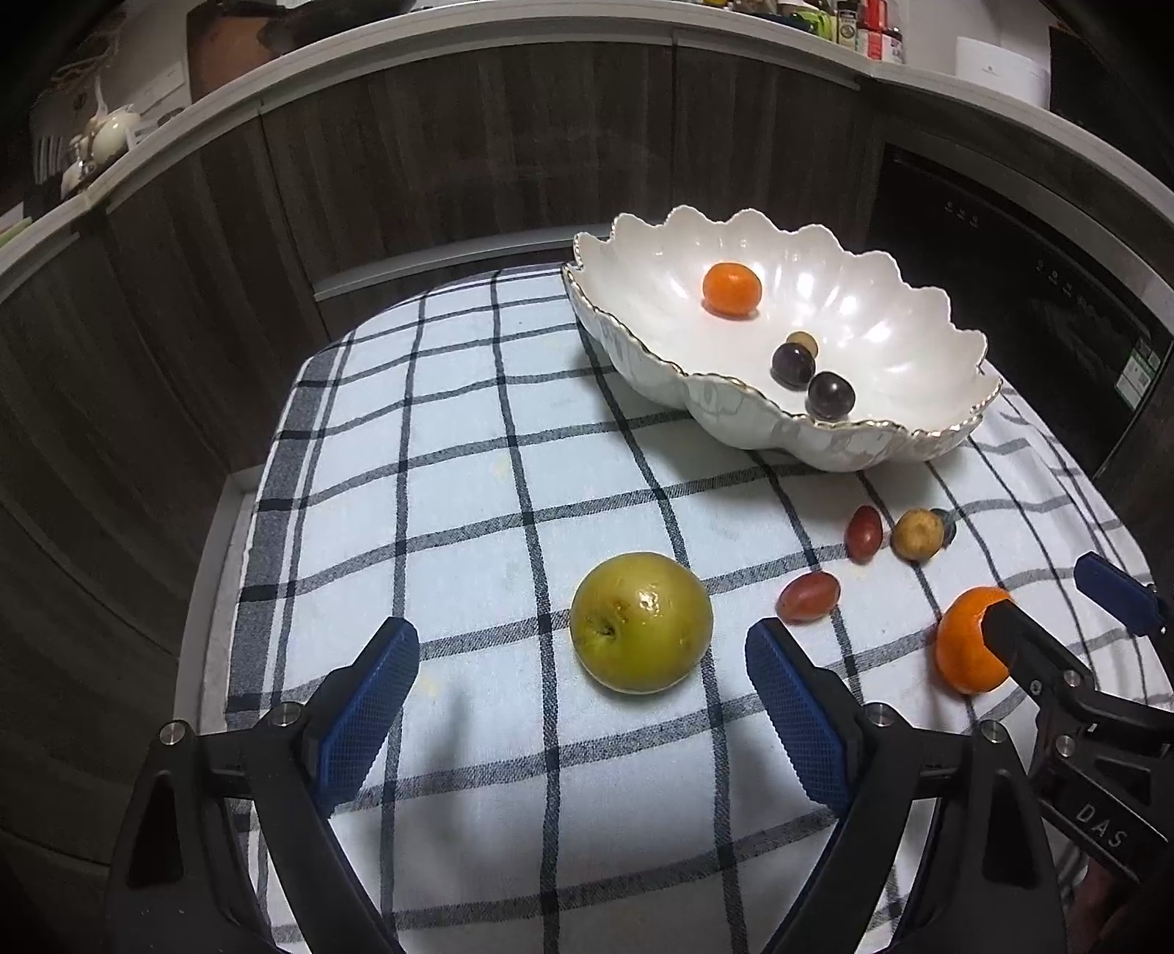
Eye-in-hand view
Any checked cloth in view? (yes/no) Yes.
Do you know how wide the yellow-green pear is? I'd put it at 1.8 inches.
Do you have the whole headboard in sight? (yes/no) No.
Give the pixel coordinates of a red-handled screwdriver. I can't answer that: there isn't a red-handled screwdriver in the photo.
